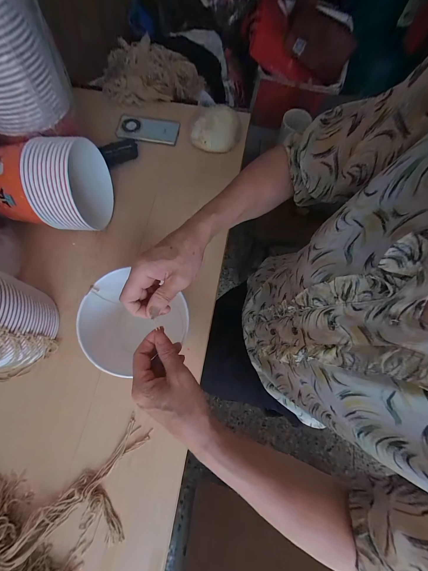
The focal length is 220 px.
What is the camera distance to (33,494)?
32.7 cm

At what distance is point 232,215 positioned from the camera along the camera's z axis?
319 millimetres

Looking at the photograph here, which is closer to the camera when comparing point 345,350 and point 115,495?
point 345,350

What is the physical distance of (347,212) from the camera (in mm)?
270

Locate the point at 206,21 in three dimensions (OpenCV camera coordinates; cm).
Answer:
(-3.9, -98.2, 92.3)

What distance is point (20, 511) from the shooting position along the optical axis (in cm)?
31.0

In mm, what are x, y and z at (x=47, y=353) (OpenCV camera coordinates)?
(-331, 137, 407)

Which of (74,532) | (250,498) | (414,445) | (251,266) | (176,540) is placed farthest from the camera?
(251,266)

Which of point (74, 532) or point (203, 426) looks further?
point (74, 532)

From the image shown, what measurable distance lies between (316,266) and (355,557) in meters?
0.312

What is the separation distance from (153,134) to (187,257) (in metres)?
0.494

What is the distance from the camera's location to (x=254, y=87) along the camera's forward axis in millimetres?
930

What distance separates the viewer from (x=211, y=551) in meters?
0.487

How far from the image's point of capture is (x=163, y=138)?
591 millimetres

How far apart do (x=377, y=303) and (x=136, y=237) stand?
0.478 meters

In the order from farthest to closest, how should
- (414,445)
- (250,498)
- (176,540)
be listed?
1. (176,540)
2. (250,498)
3. (414,445)

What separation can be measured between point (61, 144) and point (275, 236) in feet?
1.866

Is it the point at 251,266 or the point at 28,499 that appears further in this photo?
the point at 251,266

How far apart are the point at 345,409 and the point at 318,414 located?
7.1 cm

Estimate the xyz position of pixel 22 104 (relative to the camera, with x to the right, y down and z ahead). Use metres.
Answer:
(-0.328, -0.302, 0.378)

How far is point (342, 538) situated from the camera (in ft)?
0.740

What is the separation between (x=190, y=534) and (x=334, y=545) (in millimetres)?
469

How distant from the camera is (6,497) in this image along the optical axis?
0.319 meters
